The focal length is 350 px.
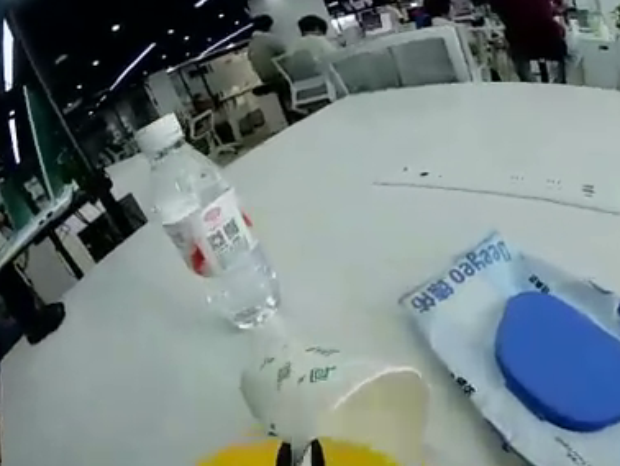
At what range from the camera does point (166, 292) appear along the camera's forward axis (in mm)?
408

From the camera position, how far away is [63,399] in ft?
0.97

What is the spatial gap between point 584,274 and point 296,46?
10.244ft

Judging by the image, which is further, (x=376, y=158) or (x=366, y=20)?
(x=366, y=20)

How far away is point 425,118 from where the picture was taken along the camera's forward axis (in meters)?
0.65

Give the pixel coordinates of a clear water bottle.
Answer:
(210, 227)

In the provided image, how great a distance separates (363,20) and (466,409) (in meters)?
3.90

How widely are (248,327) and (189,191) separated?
0.435 ft

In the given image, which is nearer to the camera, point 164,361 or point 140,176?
point 164,361

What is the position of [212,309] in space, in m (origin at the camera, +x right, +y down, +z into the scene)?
(-0.101, 0.077, 0.343)

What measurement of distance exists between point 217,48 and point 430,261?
18.759 ft

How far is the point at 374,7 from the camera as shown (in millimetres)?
3034

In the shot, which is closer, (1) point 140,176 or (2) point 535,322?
(2) point 535,322

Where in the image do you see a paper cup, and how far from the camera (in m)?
(333, 391), 0.128 m

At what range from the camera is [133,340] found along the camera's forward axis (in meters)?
0.34

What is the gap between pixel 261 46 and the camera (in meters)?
3.11

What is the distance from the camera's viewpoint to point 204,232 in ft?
0.79

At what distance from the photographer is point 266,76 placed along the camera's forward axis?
3219 mm

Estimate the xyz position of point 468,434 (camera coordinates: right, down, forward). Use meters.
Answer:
(0.091, 0.108, 0.156)
